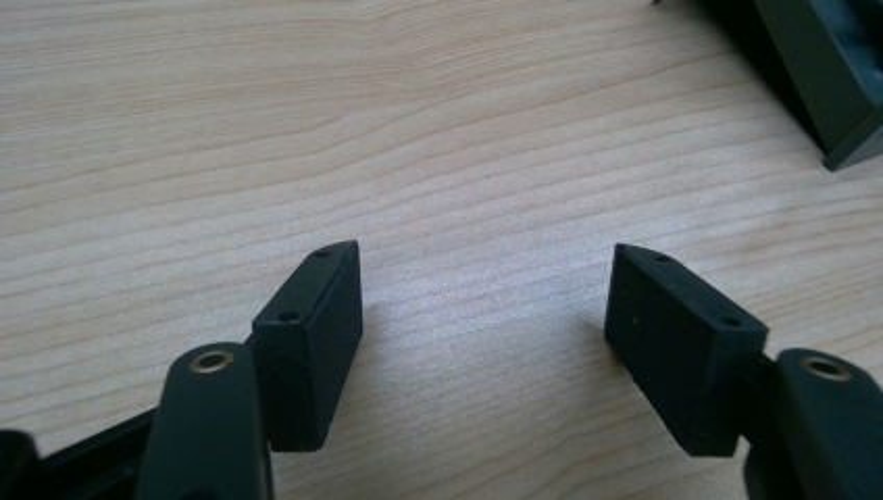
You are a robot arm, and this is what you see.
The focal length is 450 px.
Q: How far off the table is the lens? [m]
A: About 0.109 m.
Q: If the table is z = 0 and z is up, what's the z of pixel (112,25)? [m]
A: About 0.000 m.
